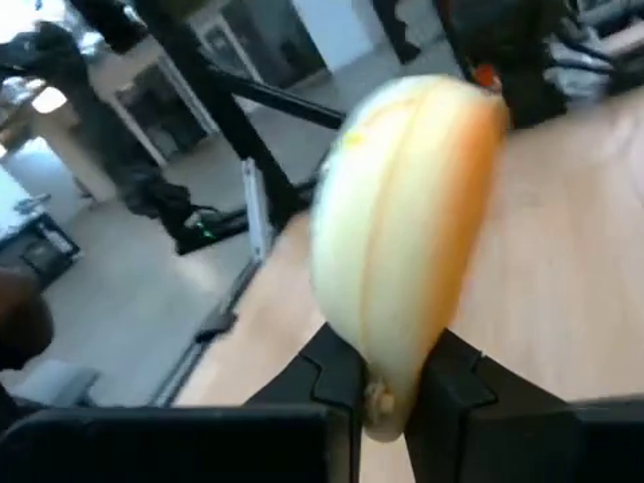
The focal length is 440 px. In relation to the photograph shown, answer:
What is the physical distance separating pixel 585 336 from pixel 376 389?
0.233 m

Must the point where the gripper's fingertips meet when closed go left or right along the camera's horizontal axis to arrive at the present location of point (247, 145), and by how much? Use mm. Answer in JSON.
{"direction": "left", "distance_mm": 119}

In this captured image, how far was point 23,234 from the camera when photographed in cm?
341.4

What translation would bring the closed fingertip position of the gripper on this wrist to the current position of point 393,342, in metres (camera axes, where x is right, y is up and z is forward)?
(0.000, 0.001, -0.031)

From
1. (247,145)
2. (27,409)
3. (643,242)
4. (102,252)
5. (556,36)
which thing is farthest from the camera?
(102,252)

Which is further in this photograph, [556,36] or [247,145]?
[247,145]

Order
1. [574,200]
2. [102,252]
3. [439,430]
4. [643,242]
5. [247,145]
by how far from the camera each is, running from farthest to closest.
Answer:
[102,252], [247,145], [574,200], [643,242], [439,430]

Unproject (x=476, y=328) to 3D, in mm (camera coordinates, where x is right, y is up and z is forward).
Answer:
(112, -62, 309)

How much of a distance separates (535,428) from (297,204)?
62.8cm

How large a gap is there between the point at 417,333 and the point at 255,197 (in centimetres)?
56.5

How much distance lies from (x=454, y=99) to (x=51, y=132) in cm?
444.4

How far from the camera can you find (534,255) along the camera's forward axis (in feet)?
1.103

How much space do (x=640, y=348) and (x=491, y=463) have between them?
0.240 meters

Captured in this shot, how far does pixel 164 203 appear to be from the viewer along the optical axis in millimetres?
755

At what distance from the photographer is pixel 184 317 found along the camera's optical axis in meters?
2.743

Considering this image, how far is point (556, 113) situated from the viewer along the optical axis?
48.8 cm

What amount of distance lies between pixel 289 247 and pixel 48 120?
13.089ft

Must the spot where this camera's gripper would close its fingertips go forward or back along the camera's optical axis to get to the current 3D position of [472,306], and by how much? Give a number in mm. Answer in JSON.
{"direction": "forward", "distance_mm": 220}

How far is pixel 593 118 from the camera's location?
454mm

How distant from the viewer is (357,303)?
79 mm

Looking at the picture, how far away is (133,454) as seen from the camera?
3.6cm

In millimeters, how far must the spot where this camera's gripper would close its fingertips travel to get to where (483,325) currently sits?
227

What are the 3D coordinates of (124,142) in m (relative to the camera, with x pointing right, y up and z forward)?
(-0.335, 0.167, 0.738)

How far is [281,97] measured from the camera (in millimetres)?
581

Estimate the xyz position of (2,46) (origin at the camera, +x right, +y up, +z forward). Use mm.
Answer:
(-450, 274, 614)

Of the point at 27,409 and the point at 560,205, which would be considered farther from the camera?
the point at 27,409

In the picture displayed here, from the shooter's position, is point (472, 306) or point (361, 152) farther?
point (472, 306)
